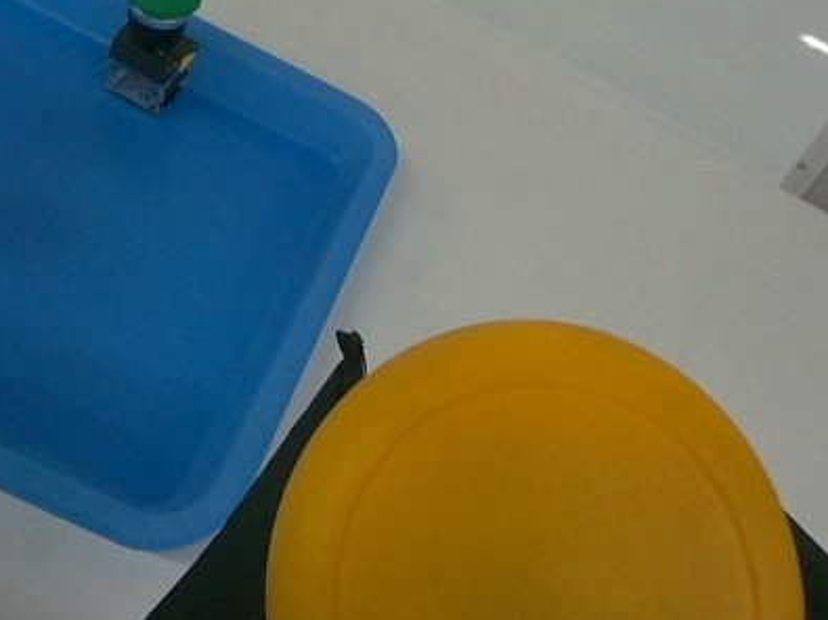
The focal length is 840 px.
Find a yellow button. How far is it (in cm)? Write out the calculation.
Pixel: (539, 510)
Endpoints: (281, 499), (778, 499)
Span in the image = 778 - 281 = 497 px
Real span ≈ 3.9 cm
Distance from the camera = focal length * real span / span in the image = 840 * 3.9 / 497 = 6.6 cm
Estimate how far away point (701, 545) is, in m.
0.06
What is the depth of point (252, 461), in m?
0.33
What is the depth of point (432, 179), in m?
0.50
